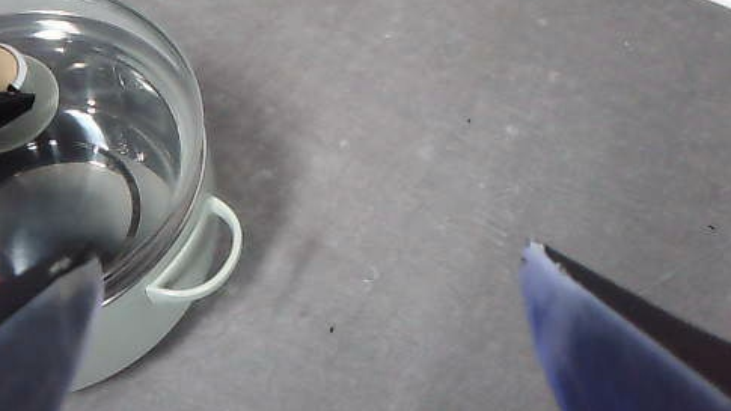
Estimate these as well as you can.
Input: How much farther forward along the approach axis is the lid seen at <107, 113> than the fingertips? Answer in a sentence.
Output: Moving straight along its axis, the tool tip reaches the level of the lid seen at <107, 113> after 14.8 inches.
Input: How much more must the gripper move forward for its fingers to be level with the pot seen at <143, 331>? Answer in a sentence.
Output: The forward distance from the fingertips along the gripper's axis to the pot seen at <143, 331> is 9.6 inches.
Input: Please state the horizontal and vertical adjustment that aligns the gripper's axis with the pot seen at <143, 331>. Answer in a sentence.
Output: You point straight at the pot seen at <143, 331> after moving 4.2 inches left and 8.2 inches down.
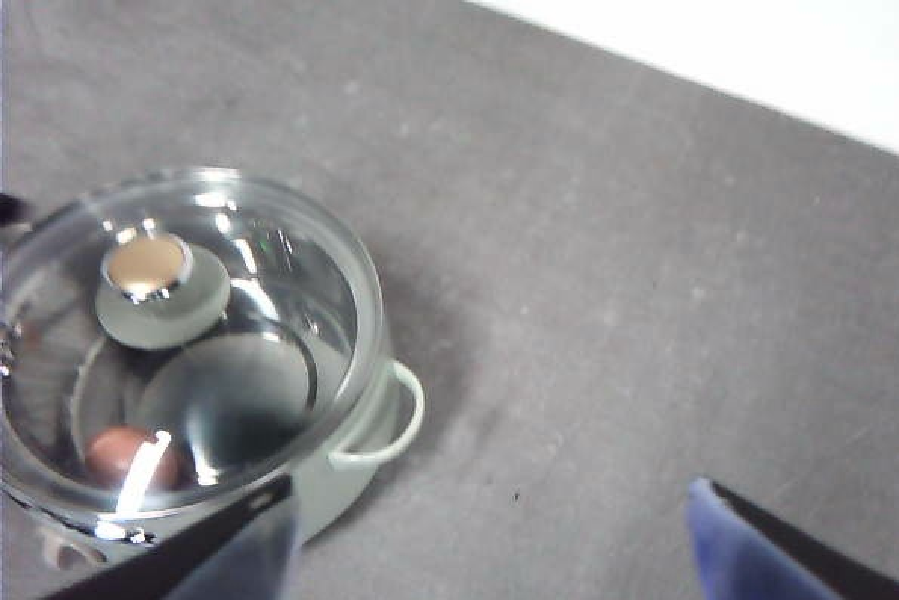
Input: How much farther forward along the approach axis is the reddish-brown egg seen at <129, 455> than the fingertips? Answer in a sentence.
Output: Moving straight along its axis, the tool tip reaches the level of the reddish-brown egg seen at <129, 455> after 10.0 inches.
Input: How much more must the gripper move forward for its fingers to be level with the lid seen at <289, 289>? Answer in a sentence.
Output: The forward distance from the fingertips along the gripper's axis to the lid seen at <289, 289> is 14.7 inches.
